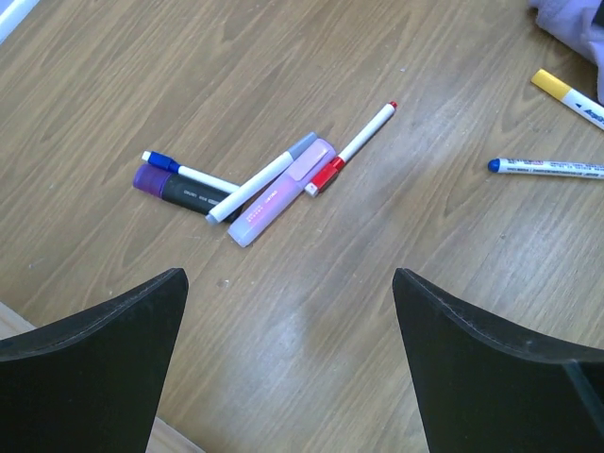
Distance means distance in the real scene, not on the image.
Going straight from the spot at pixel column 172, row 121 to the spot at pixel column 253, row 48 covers 11.1 cm.
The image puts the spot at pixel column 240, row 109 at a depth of 36.1 cm.
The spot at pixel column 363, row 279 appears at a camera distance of 30.9 cm.
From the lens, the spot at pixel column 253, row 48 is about 37.3 cm away.
